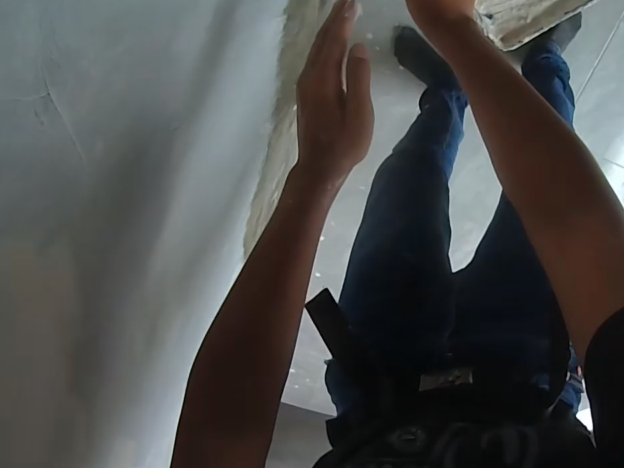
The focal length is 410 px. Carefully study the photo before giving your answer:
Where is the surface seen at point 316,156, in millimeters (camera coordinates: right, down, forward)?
(3, -64, 338)

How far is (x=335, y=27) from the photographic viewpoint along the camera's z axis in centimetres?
31.1

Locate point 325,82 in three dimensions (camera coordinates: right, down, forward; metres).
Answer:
(0.007, -0.120, 0.310)

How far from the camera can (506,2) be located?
0.45 metres

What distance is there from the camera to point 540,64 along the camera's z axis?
0.74 meters

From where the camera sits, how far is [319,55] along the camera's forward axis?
31.6 centimetres

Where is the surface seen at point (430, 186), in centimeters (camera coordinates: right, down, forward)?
(19.7, -8.1, 66.6)

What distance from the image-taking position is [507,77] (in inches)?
12.16

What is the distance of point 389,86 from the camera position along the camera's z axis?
40.53 inches

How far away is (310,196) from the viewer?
0.34m

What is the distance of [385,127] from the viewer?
1085 millimetres

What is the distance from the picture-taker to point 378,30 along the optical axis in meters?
0.94
